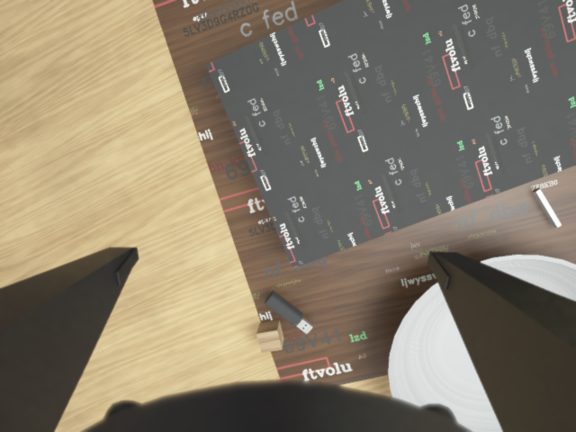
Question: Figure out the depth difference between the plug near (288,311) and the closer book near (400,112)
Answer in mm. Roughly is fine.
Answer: 55 mm

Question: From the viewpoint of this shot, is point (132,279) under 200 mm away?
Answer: no

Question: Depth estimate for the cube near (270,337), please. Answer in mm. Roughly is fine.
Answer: 303 mm

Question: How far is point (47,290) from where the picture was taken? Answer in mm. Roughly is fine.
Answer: 77 mm

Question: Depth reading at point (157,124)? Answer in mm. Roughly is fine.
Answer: 290 mm

